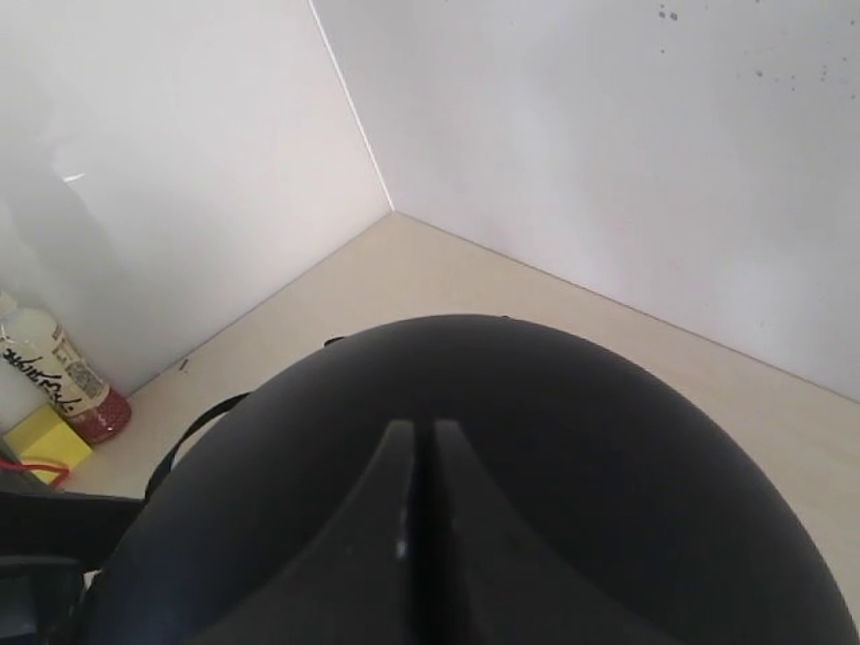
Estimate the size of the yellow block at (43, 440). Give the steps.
True size ~ 8.1 cm
Edges: (25, 419), (64, 466)
Size in pixels = sqrt((64 - 25)**2 + (466 - 419)**2) = 61 px
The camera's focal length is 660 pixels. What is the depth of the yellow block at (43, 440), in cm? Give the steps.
Distance = focal length * true size / size in pixels = 660 * 8.1 / 61 = 87.6 cm
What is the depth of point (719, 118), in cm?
48.6
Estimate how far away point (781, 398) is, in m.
0.60
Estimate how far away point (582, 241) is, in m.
0.72
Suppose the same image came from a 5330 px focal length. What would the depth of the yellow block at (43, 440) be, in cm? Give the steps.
Distance = focal length * true size / size in pixels = 5330 * 8.1 / 61 = 707.8 cm
